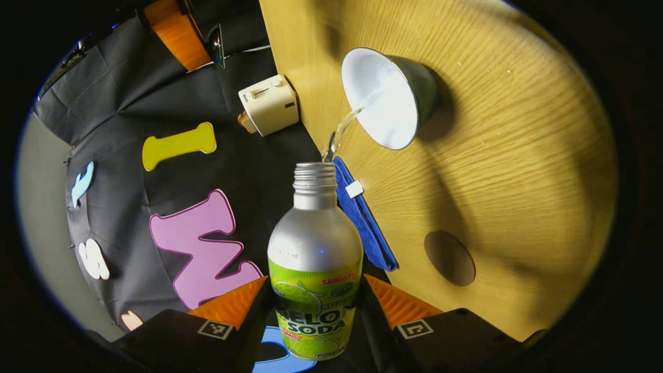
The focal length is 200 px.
Looking at the spot at pixel (210, 228) and the spot at pixel (254, 81), what sits nearer the lens is the spot at pixel (210, 228).
The Euclidean distance from the spot at pixel (210, 228) to the spot at pixel (312, 173) measures 47.3 centimetres.
The camera's distance to the spot at pixel (172, 104) comes out to 51.7 centimetres.
The distance of the spot at pixel (172, 104) from the spot at pixel (238, 134) is about 36.2 centimetres.
The camera is separated from the spot at pixel (258, 310) by 8.7 centimetres.
The spot at pixel (192, 317) lies at a distance from the spot at pixel (254, 81) of about 78.3 centimetres.
From the lens, the spot at pixel (192, 317) is about 5.8 centimetres away.
The camera sees the spot at pixel (312, 173) at a depth of 10.5 centimetres.
